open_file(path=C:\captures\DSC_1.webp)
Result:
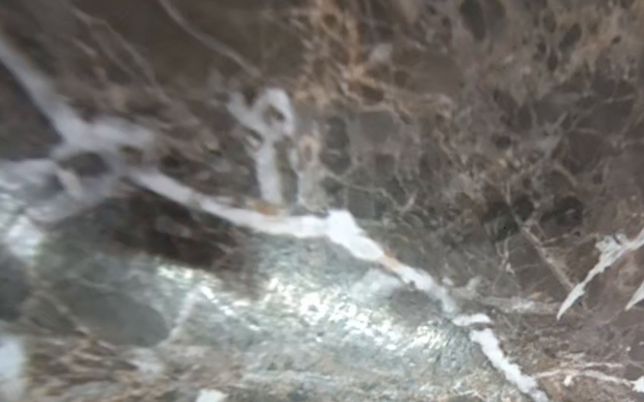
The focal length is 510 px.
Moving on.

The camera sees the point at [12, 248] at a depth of 4.1 in.
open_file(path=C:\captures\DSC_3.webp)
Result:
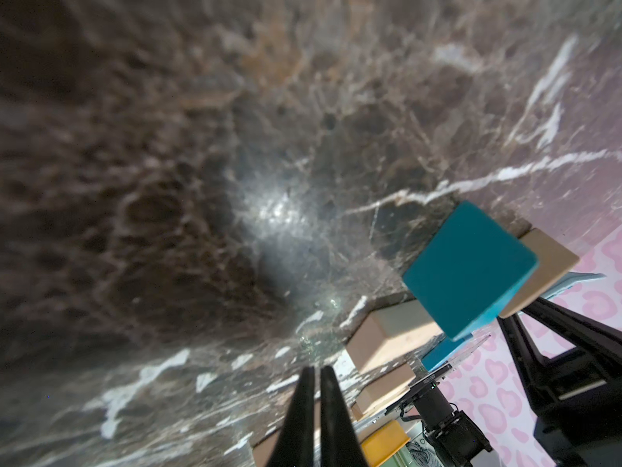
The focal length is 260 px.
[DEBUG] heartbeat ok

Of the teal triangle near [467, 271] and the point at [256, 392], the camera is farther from the point at [256, 392].
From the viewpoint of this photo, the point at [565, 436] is 5.8 in away.
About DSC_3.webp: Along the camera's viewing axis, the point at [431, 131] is 2.4 in out.
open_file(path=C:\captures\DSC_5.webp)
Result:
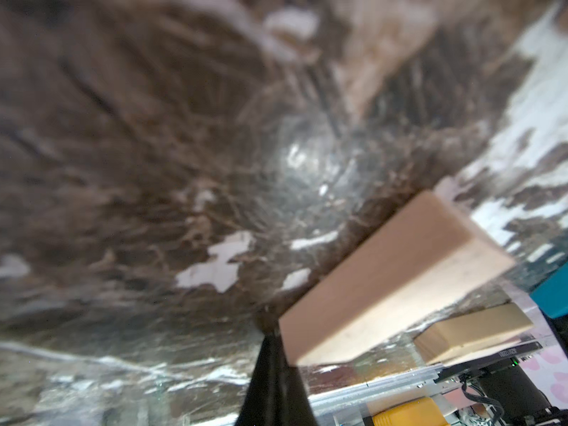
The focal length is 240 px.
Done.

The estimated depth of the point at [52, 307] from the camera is 2.0 in.
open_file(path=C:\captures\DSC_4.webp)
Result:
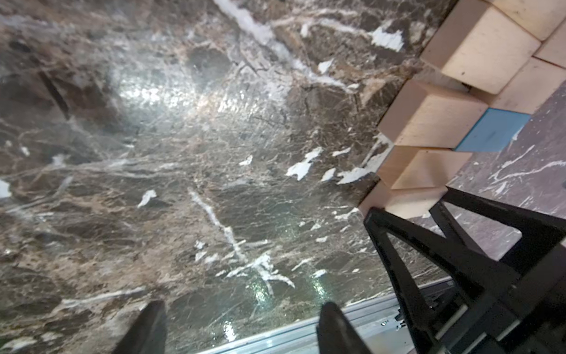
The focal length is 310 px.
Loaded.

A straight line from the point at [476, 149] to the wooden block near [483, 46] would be 3.5 in long.
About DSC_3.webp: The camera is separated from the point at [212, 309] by 2.6 in.
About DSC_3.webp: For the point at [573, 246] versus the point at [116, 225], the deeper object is the point at [573, 246].
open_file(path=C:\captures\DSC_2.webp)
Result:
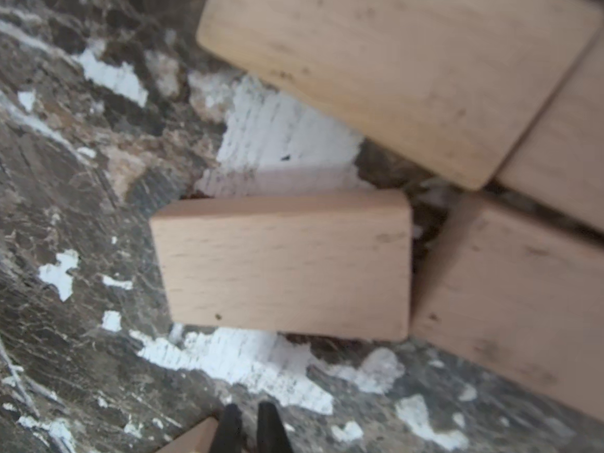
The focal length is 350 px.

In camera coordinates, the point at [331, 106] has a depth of 2.7 in.
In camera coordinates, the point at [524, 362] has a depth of 3.1 in.
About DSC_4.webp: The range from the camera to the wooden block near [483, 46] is 5.8 in.
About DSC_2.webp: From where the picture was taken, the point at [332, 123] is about 3.3 in away.
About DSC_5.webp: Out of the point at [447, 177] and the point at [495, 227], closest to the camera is the point at [447, 177].
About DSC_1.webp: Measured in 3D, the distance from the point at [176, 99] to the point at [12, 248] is 1.5 in.
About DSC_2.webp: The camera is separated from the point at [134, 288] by 4.3 in.
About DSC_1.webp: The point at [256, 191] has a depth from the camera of 4.2 in.
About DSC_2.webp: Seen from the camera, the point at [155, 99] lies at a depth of 3.4 in.
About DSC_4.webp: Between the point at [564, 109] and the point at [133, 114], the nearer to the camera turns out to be the point at [133, 114].
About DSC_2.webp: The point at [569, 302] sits 2.9 in from the camera.
